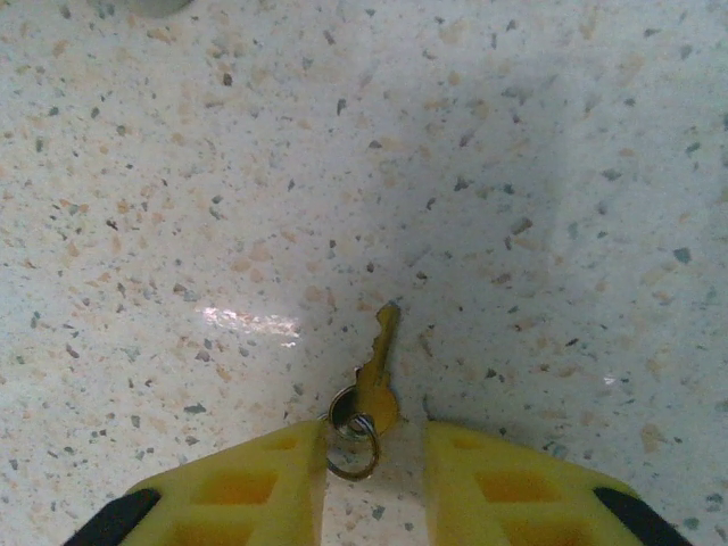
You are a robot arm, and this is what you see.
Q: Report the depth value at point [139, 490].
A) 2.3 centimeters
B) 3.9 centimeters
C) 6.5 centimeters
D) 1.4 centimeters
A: C)
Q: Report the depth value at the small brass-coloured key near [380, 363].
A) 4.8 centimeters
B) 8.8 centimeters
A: B)
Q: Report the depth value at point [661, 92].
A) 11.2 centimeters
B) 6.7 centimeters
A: B)
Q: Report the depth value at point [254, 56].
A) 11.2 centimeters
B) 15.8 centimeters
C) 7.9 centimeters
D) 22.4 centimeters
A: C)
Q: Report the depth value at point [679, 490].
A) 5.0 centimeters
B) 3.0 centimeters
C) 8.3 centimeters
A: C)
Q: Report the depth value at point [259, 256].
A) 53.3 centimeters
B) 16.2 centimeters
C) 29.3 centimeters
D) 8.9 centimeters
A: D)
